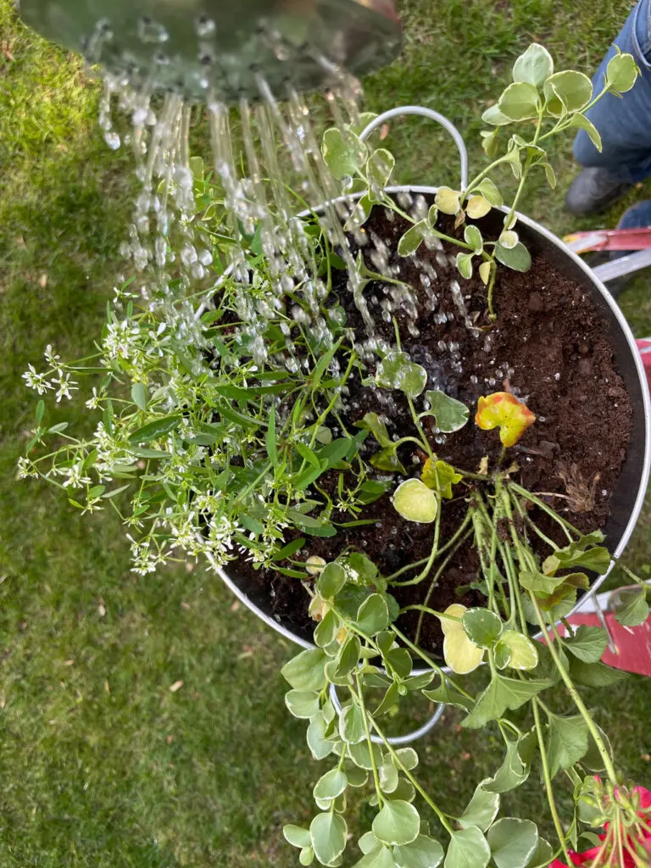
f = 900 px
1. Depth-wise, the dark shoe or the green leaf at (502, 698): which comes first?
the green leaf
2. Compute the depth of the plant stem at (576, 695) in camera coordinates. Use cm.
68.8 centimetres
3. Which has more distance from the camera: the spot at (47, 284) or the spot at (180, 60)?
the spot at (47, 284)
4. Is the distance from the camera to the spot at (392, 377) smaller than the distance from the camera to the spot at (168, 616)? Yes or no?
yes
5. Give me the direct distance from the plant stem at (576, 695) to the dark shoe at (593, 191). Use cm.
76.0 centimetres
